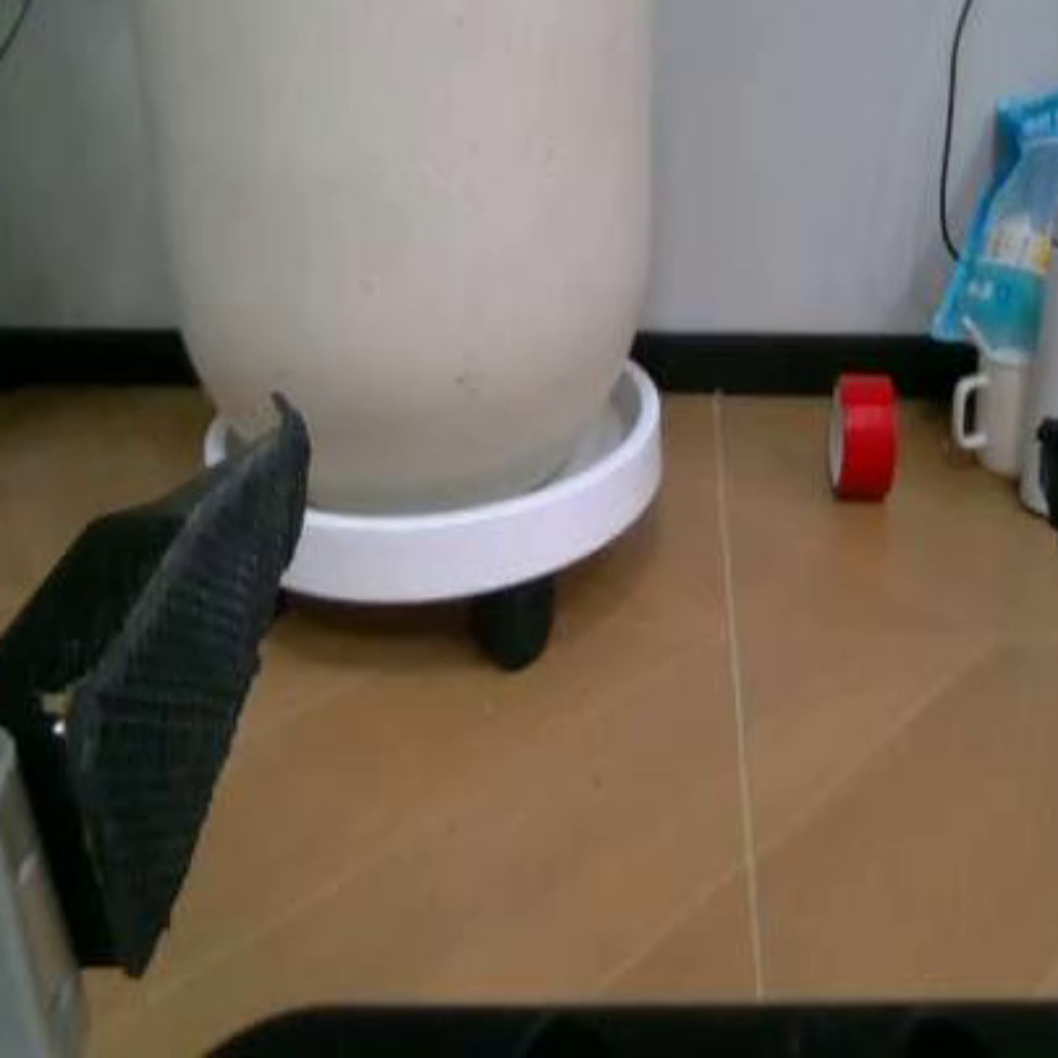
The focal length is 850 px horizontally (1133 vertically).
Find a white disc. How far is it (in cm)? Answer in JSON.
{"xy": [498, 546], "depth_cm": 59.6}
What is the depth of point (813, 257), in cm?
103.1
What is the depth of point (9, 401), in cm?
112.8
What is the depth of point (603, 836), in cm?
51.1
